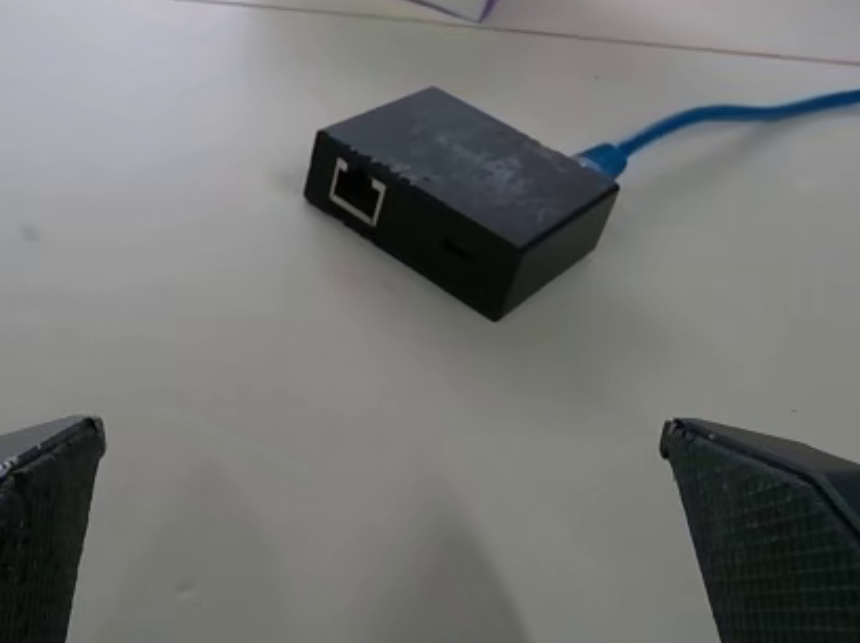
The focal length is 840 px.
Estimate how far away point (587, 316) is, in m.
0.171
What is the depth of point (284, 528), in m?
0.119
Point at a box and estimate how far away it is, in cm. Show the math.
Position in the image: (469, 196)
Endpoints: (322, 128), (575, 261)
Span in pixels = sqrt((575 - 322)^2 + (261 - 128)^2) = 286 px
Real span: about 6.2 cm
Distance from the camera = focal length * real span / span in pixels = 840 * 6.2 / 286 = 18.2 cm
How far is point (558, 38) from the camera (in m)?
0.285
